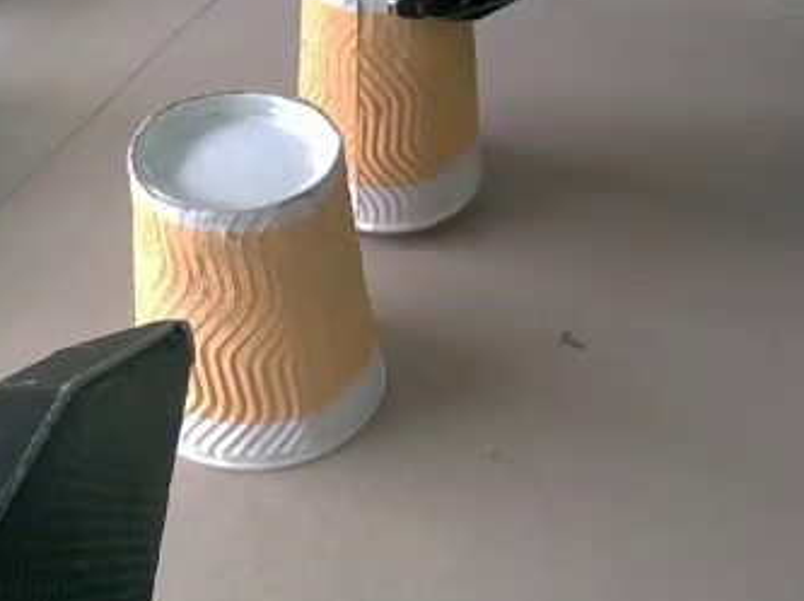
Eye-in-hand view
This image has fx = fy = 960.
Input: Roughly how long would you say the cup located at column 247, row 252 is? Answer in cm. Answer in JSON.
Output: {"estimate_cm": 10.3}
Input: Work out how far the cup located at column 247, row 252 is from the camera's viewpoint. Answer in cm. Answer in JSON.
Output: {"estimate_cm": 22.4}
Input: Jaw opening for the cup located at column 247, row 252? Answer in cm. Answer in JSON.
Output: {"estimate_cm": 5.9}
